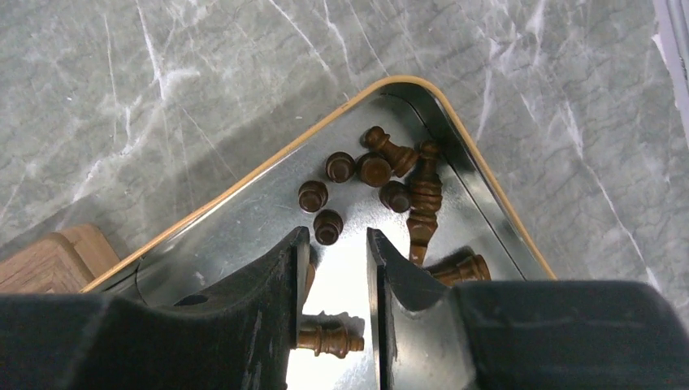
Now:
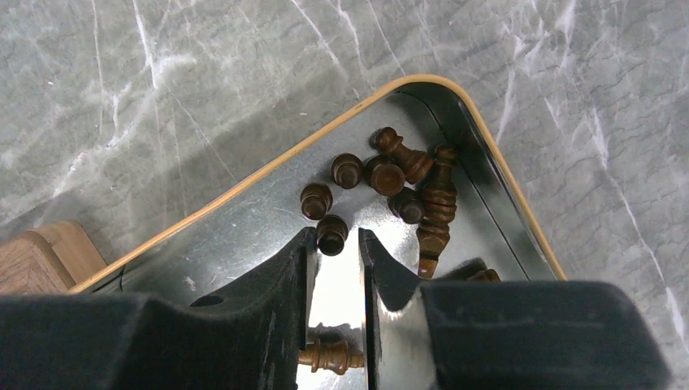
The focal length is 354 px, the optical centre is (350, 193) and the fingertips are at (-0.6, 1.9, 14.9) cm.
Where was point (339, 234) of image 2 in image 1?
[334, 226]
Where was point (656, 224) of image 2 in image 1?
[633, 208]
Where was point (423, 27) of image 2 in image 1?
[405, 34]
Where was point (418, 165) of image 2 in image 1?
[404, 159]
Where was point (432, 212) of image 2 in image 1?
[420, 202]
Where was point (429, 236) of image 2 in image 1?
[418, 225]
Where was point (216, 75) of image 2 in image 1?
[218, 86]
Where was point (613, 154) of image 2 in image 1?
[587, 144]
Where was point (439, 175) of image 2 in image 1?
[424, 168]
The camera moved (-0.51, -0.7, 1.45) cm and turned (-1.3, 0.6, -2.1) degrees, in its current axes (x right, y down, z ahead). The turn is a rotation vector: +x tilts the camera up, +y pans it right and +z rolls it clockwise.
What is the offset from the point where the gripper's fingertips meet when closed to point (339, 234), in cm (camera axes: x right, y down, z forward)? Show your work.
Same point in image 1: (334, 226)
Lens distortion: small
With the camera's turn undone = (334, 226) rotated by (1.3, -0.6, 2.1) degrees = (329, 217)
Disparity in y = 217 - 234 = -17 px
Pixels from centre = 217 - 193 = 24 px
Depth = (focal length * move down - pixels from centre * move ahead) / disparity = (354 * (-0.7) - 24 * 1.45) / (-17) = (-247.8 - 34.8) / (-17) = -282.6 / (-17) = 16.6 cm
Right of the camera = (x - centre x) * depth / focal length = (339 - 350) * 16.6 / 354 = -0.5 cm
Down from the camera = (y - centre y) * depth / focal length = (234 - 193) * 16.6 / 354 = 1.9 cm
From the fingertips = (right, down, depth) - fingertips = (-0.5, 1.9, 16.6) - (-0.6, 1.9, 14.9) = (0.1, 0.0, 1.7) cm
Between the fingers? maybe
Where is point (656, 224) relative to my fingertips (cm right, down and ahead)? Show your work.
Same point in image 1: (633, 208)
Lens distortion: small
With the camera's turn undone = (633, 208) rotated by (1.3, -0.6, 2.1) degrees = (626, 210)
Disparity in x = 626 - 656 = -30 px
Pixels from centre = 626 - 350 = 276 px
Depth = (focal length * move right - pixels from centre * move ahead) / disparity = (354 * (-0.51) - 276 * 1.45) / (-30) = (-180.54 - 400.2) / (-30) = -580.74 / (-30) = 19.4 cm
Right of the camera: about 17.0 cm
Down from the camera: about 1.7 cm
From the fingertips = (right, down, depth) - fingertips = (17.0, 1.7, 19.4) - (-0.6, 1.9, 14.9) = (17.6, -0.2, 4.5) cm
Between the fingers? no
